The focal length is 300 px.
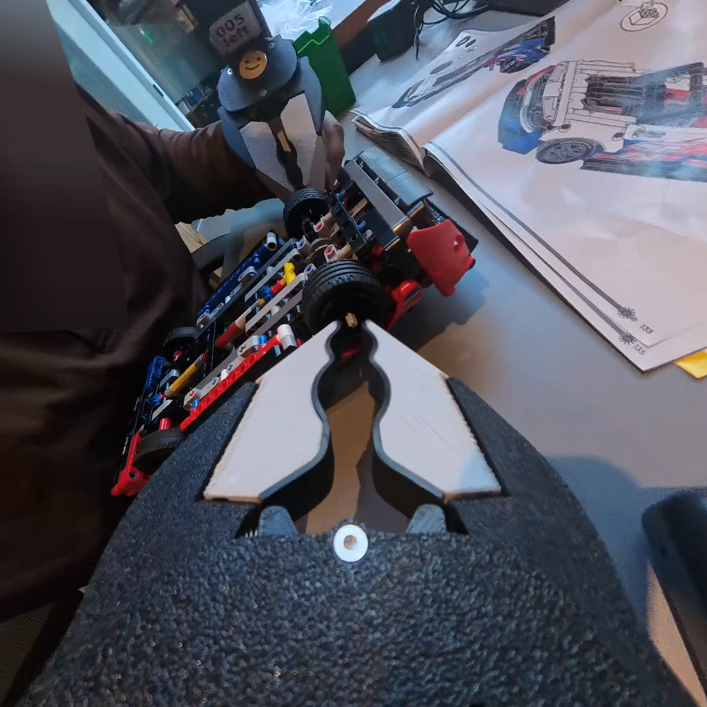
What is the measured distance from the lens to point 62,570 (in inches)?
8.33

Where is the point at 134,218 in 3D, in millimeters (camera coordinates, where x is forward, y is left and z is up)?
(295, 217, 135)

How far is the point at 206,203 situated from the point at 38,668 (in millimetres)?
484

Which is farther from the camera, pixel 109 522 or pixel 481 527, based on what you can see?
pixel 109 522

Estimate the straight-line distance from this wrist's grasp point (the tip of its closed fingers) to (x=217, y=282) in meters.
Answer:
0.46

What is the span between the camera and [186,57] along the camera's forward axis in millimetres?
4446

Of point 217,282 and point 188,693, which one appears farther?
point 217,282

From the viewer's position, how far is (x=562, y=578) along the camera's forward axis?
51 millimetres

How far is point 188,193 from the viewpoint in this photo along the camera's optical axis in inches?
15.15

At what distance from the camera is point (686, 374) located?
12.2 cm

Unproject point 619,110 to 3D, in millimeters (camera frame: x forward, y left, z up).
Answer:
(190, -171, 156)

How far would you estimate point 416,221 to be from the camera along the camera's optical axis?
139 mm

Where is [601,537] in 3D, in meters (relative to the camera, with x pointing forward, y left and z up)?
(0.111, -0.093, -0.069)

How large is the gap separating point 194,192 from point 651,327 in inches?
18.35

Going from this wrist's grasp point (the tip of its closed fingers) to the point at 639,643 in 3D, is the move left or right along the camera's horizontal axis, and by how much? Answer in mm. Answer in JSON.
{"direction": "right", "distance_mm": 43}

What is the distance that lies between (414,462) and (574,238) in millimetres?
177

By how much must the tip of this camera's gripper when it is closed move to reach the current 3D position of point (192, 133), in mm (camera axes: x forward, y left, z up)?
(208, 195, 254)

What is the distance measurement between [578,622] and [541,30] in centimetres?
42.0

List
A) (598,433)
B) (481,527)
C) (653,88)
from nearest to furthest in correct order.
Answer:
(481,527), (598,433), (653,88)

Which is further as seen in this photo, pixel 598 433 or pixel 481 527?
pixel 598 433

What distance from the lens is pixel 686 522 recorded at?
75 millimetres

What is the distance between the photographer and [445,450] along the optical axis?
7.3 cm

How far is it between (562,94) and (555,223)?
11.3 centimetres

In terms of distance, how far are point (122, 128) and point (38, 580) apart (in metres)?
0.42

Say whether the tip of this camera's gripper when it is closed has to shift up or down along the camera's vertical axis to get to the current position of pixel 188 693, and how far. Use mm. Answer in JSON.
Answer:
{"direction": "down", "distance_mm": 56}

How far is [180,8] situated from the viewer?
4355 millimetres

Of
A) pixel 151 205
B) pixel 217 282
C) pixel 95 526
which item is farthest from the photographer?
pixel 217 282
